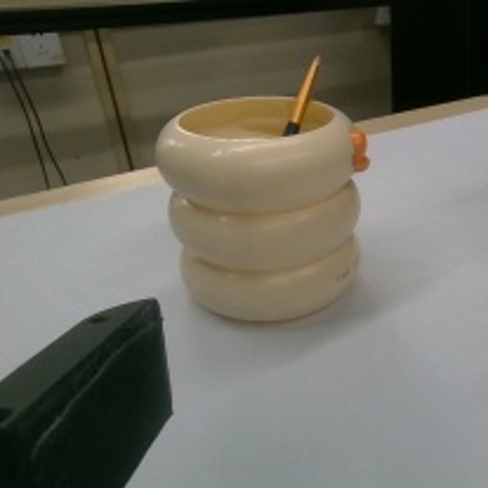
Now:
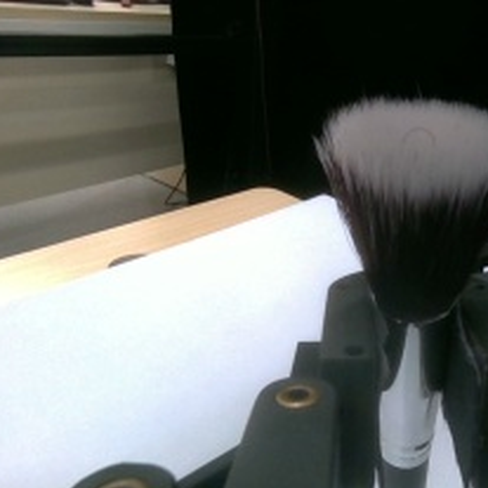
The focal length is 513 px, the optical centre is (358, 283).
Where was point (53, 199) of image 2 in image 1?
hidden
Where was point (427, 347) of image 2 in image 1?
moved
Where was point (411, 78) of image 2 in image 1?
out of view
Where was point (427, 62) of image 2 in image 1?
out of view
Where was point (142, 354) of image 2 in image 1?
[425, 175]
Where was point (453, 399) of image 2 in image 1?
on the gripper
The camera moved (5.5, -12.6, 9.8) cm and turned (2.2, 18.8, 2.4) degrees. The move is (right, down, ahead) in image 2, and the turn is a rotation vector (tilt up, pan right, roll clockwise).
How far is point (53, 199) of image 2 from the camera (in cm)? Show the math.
Same point in image 1: hidden, so can't triangulate
Depth ≈ 177.8 cm
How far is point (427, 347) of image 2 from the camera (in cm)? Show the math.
Same point in image 1: it moved, so can't triangulate
Depth ≈ 9.0 cm
